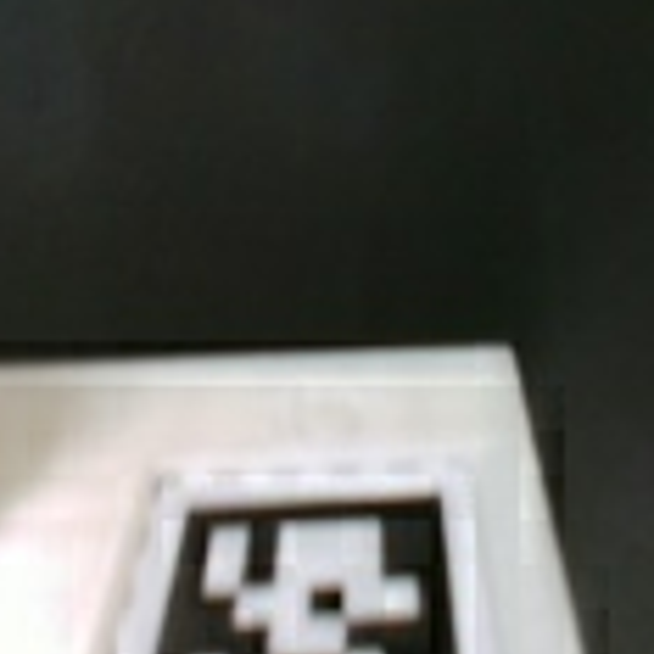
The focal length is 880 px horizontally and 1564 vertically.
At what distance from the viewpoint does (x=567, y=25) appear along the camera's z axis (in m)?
0.100

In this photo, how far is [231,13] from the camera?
0.100m

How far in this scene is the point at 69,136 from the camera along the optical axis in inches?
4.06

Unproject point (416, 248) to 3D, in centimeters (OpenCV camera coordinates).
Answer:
(1.1, -0.5, 10.4)

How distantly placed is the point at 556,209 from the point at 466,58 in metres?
0.015

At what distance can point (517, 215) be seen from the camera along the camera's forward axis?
10.3cm

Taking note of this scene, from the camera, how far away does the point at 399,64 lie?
101mm

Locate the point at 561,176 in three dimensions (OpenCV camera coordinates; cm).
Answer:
(2.8, -1.0, 10.2)

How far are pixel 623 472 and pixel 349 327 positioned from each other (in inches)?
1.41

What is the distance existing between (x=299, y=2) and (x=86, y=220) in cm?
2.8

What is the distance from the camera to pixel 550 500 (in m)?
0.109

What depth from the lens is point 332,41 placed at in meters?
0.101

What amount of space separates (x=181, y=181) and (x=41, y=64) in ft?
0.055

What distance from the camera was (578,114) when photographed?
0.332ft

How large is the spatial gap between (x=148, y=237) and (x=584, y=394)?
5.3 cm

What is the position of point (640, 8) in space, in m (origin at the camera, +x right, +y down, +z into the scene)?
(0.036, -0.021, 0.099)

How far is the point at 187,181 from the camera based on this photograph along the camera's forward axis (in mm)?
103
